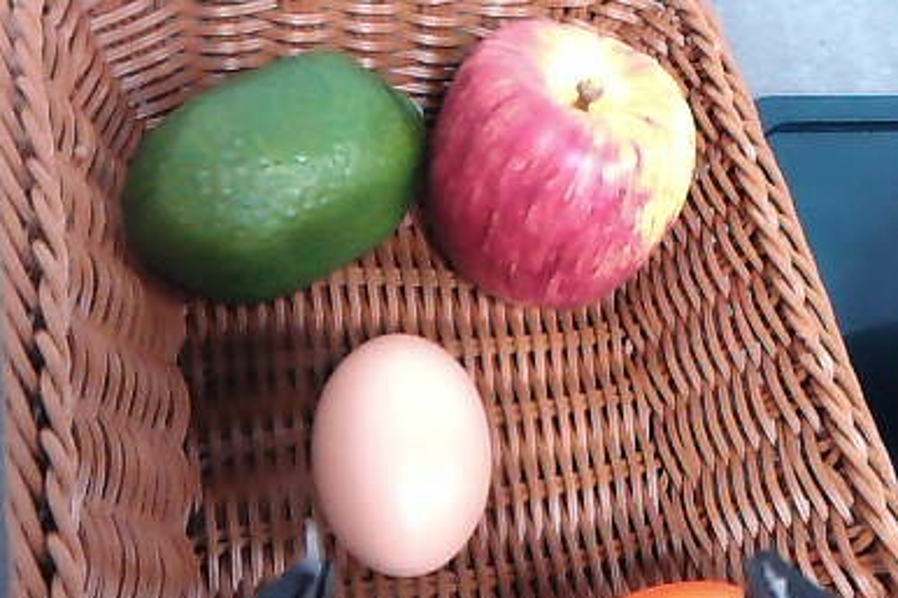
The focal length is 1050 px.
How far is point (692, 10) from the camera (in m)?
0.319
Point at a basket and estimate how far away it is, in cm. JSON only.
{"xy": [682, 422], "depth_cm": 30.3}
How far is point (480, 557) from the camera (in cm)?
27.8
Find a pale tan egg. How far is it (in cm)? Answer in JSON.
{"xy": [403, 450], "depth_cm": 24.4}
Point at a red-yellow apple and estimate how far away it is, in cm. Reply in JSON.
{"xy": [561, 143], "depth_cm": 25.9}
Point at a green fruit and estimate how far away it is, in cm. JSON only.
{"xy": [278, 173], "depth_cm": 25.1}
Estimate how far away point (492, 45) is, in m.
0.272
